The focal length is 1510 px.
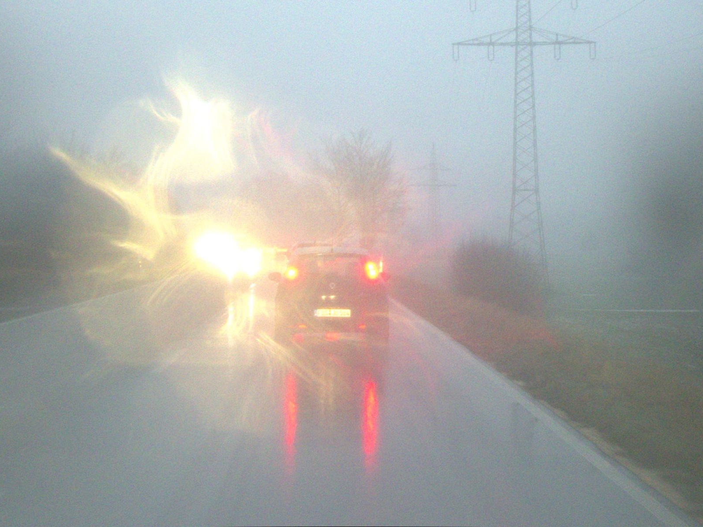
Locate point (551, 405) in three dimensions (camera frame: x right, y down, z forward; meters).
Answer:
(1.88, 1.33, 14.19)

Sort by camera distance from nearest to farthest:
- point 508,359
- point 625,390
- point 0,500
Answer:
1. point 0,500
2. point 625,390
3. point 508,359

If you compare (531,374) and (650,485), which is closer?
(650,485)

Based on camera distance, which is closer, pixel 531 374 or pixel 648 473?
pixel 648 473

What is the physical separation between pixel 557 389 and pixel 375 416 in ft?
18.8

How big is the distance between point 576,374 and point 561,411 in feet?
7.60

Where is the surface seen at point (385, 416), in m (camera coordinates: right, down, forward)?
(0.47, 2.11, 20.81)

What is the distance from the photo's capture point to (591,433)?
40.8 feet

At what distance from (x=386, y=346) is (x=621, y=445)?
30.6 feet

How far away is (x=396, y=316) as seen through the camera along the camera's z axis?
2080 cm

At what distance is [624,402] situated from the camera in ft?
44.1

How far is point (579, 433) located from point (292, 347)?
9180 mm

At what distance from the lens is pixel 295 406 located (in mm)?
20715

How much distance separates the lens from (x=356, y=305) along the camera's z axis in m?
20.7

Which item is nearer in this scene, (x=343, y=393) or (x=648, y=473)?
(x=648, y=473)

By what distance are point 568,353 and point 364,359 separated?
2.89 m

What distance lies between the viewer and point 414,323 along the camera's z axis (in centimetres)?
2074

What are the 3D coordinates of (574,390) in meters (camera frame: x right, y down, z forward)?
(2.25, 1.27, 15.21)

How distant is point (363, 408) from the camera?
20.7 meters

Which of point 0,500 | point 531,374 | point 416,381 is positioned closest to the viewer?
point 0,500

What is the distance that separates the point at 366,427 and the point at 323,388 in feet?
2.59

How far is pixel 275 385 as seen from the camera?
2074cm

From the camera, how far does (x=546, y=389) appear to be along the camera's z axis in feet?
51.2
